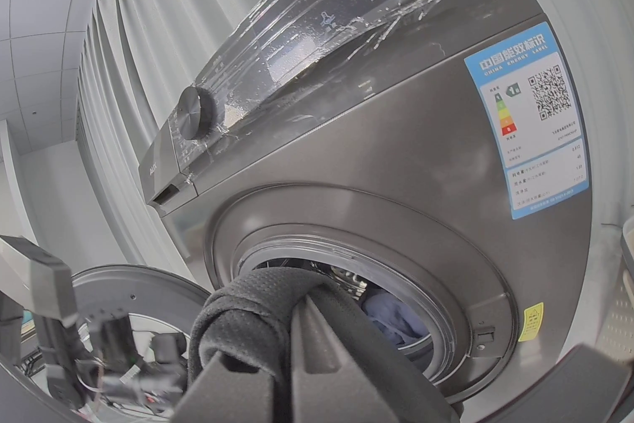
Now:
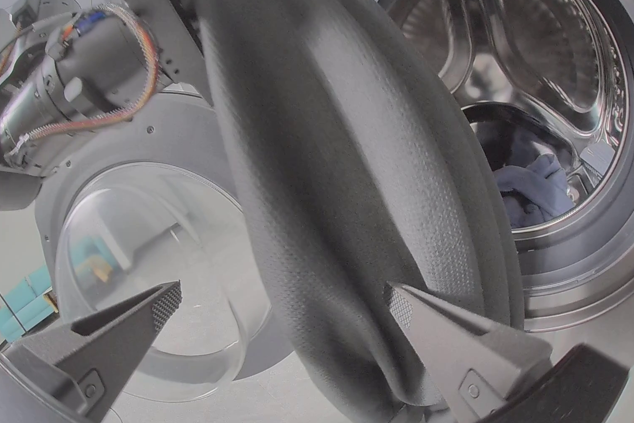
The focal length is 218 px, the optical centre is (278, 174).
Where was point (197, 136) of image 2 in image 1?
[162, 298]
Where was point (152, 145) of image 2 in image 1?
[133, 301]
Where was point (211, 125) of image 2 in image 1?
[170, 292]
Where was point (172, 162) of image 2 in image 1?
[147, 311]
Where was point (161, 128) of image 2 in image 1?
[139, 291]
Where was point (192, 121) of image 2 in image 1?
[158, 289]
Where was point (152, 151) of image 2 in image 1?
[134, 304]
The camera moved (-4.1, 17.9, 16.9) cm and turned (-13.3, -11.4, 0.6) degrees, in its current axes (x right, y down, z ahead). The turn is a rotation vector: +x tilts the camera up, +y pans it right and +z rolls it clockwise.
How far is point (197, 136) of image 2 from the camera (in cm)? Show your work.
Match in image 1: (162, 298)
Lens distortion: too large to triangulate
Estimated depth ≈ 23.4 cm
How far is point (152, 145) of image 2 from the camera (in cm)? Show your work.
Match in image 1: (133, 301)
Lens distortion: too large to triangulate
Estimated depth ≈ 22.7 cm
